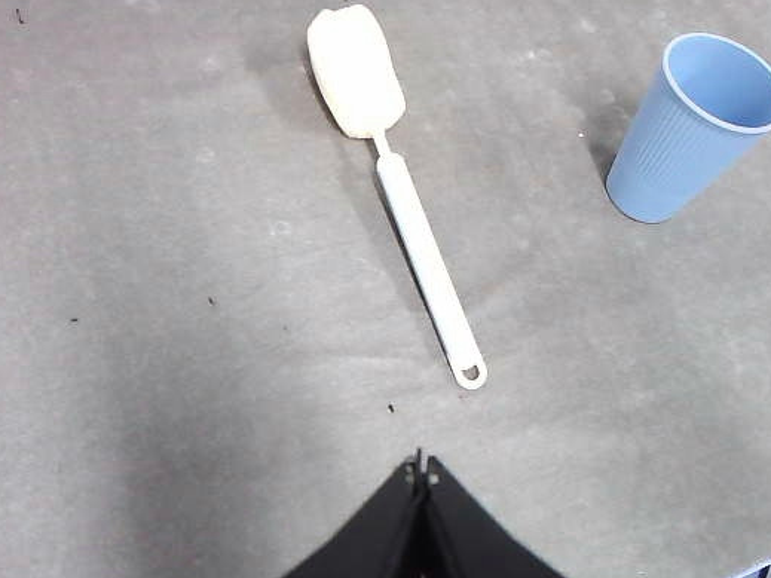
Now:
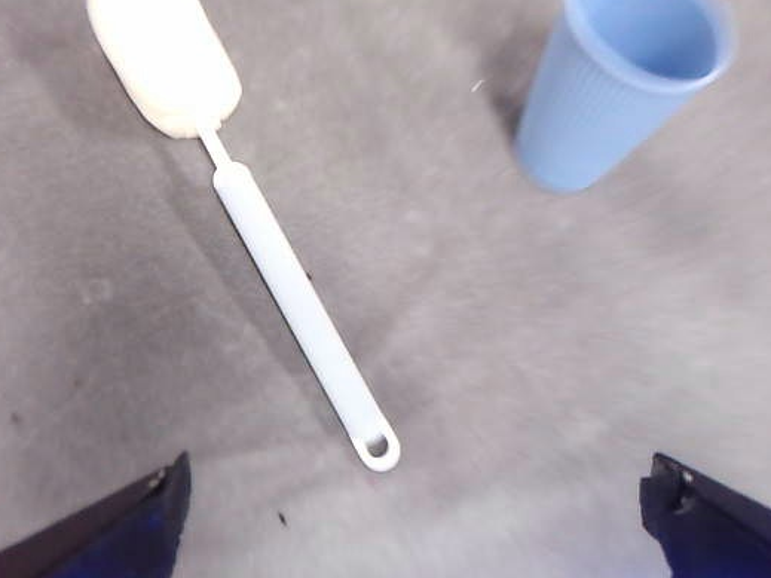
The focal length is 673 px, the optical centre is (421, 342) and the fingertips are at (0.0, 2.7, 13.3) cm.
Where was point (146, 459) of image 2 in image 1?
[299, 346]
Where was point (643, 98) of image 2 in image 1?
[715, 133]
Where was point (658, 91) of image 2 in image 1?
[728, 127]
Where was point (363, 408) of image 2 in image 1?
[464, 343]
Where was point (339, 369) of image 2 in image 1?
[451, 307]
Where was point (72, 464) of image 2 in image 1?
[246, 338]
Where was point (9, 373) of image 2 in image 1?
[212, 271]
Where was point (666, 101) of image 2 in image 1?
[733, 140]
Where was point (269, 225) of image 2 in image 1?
[413, 201]
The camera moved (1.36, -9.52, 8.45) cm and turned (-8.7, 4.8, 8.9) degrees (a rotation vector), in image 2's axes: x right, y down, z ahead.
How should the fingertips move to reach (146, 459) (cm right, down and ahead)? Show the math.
Match in image 1: (299, 346)
Lens distortion: small
With the camera's turn undone = (299, 346) rotated by (8.7, -4.8, -8.9) degrees = (233, 267)
Parallax in y = 267 − 459 = -192 px
Pixels from centre = 267 − 342 = -75 px
Depth = (focal length × move down − pixels from centre × move ahead) ÷ parallax = (673 × (-9.52) − (-75) × 8.45) ÷ (-192) = (-6406.96 − (-633.75)) ÷ (-192) = -5773.21 ÷ (-192) = 30.1 cm
Right of the camera = (x − centre x) × depth ÷ focal length = (146 − 421) × 30.1 ÷ 673 = -12.3 cm
Down from the camera = (y − centre y) × depth ÷ focal length = (459 − 342) × 30.1 ÷ 673 = 5.2 cm
From the fingertips = (right, down, depth) − fingertips = (-12.3, 5.2, 30.1) − (0.0, 2.7, 13.3) = (-12.3, 2.5, 16.8) cm
Would the fingertips close on that exact spot? no
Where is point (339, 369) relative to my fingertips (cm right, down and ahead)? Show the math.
Match in image 1: (451, 307)
Lens distortion: small
With the camera's turn undone = (451, 307) rotated by (8.7, -4.8, -8.9) degrees = (381, 203)
Parallax in y = 203 − 369 = -166 px
Pixels from centre = 203 − 342 = -139 px
Depth = (focal length × move down − pixels from centre × move ahead) ÷ parallax = (673 × (-9.52) − (-139) × 8.45) ÷ (-166) = (-6406.96 − (-1174.55)) ÷ (-166) = -5232.41 ÷ (-166) = 31.5 cm
Right of the camera = (x − centre x) × depth ÷ focal length = (339 − 421) × 31.5 ÷ 673 = -3.8 cm
Down from the camera = (y − centre y) × depth ÷ focal length = (369 − 342) × 31.5 ÷ 673 = 1.3 cm
From the fingertips = (right, down, depth) − fingertips = (-3.8, 1.3, 31.5) − (0.0, 2.7, 13.3) = (-3.8, -1.4, 18.2) cm
Would the fingertips close on that exact spot? no
